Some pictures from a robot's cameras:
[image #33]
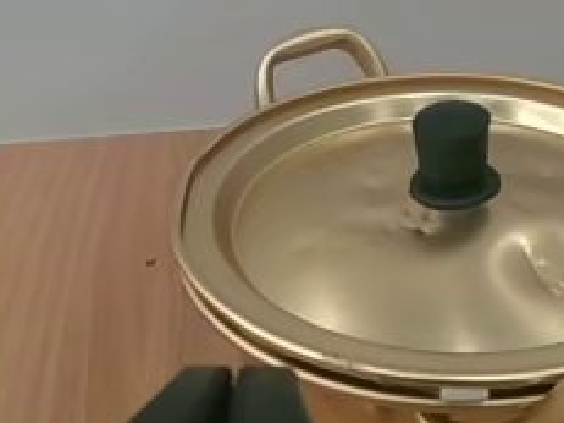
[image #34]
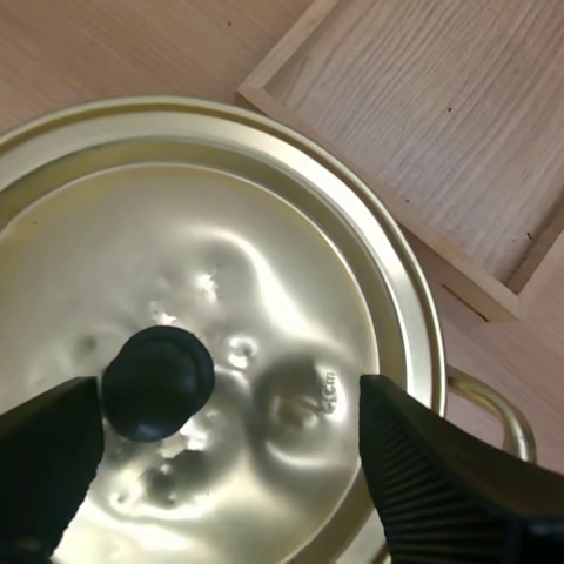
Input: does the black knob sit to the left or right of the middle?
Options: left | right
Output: left
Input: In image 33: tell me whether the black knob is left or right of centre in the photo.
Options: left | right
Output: right
